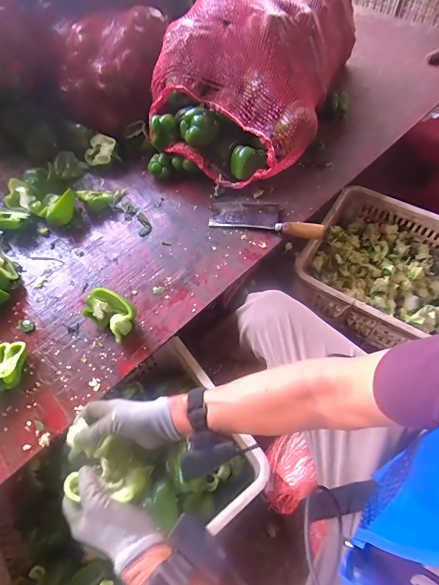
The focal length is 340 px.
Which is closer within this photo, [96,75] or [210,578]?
[210,578]

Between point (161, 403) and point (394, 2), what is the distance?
8.394ft

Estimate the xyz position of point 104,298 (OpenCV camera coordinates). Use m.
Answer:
(-0.212, 0.011, 0.626)

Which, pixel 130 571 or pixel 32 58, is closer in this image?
pixel 130 571

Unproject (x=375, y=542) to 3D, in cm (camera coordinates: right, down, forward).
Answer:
(13.0, 20.7, 28.1)

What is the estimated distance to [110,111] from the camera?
87.5cm

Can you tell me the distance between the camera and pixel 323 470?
0.495 meters

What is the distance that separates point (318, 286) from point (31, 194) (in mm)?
712

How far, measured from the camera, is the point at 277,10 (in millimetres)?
792

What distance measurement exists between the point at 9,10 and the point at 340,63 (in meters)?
0.907

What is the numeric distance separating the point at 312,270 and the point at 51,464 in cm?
78.9

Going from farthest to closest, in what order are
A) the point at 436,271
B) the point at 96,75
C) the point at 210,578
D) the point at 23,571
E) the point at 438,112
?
the point at 438,112
the point at 436,271
the point at 96,75
the point at 23,571
the point at 210,578

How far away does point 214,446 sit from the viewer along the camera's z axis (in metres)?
0.417

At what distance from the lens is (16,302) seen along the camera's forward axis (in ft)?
2.275

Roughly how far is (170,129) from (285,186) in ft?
1.034

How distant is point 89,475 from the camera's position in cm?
43.3

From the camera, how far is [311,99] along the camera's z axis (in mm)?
836

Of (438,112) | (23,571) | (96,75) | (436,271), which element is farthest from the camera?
(438,112)

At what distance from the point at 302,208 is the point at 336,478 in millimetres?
589

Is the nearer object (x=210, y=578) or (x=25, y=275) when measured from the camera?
(x=210, y=578)

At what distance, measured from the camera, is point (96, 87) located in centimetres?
85.2

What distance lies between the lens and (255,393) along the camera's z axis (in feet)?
1.389

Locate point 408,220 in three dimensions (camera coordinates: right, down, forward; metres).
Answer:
(0.547, -0.207, 0.980)
